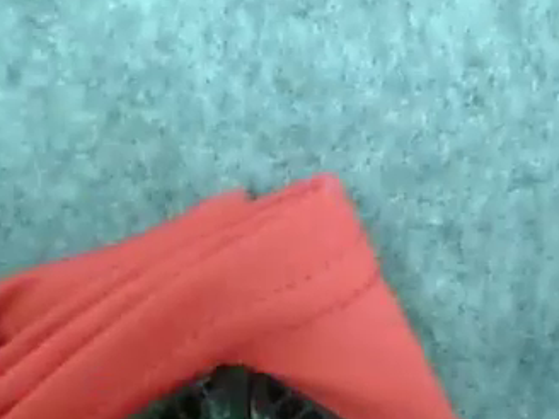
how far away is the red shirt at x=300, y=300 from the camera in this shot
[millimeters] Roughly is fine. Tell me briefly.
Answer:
Roughly 126 mm.
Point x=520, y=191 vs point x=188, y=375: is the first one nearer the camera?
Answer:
No.
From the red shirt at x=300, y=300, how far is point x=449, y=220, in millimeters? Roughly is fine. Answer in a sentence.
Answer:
I get 36 mm.
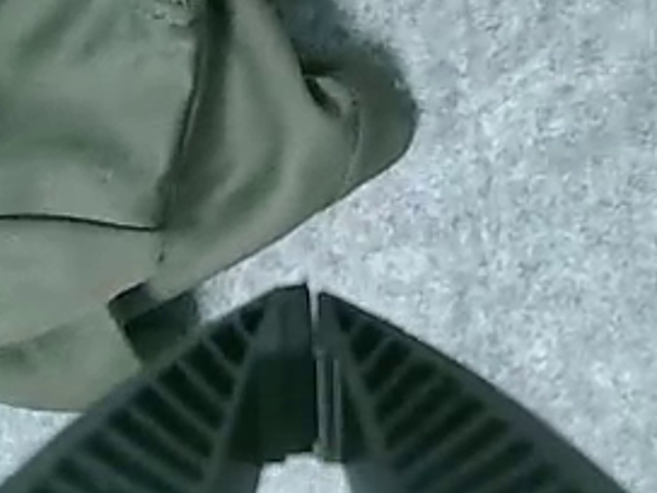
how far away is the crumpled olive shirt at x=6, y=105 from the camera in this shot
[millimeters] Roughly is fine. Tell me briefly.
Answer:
Roughly 229 mm.
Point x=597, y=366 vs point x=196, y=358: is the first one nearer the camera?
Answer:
No.
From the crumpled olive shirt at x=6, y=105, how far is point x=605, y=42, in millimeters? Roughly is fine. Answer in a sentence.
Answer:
I get 130 mm.
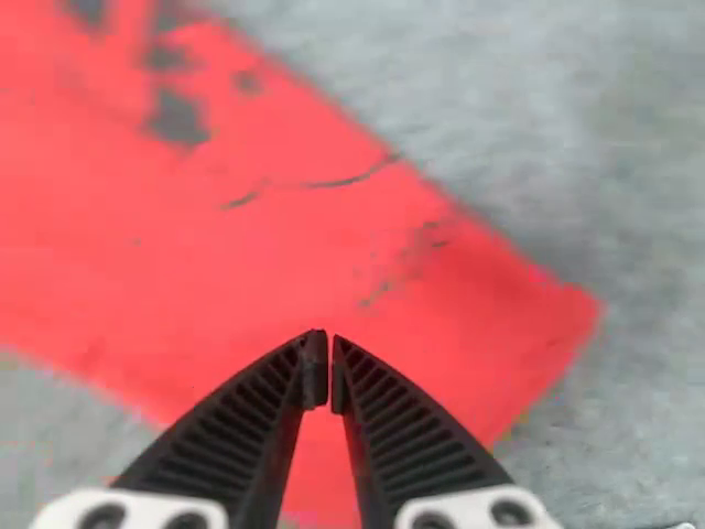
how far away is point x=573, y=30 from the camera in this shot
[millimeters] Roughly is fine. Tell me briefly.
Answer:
Roughly 177 mm.
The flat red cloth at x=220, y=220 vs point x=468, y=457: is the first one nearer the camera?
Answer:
No.
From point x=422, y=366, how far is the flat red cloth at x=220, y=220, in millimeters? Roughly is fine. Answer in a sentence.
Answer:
I get 102 mm.
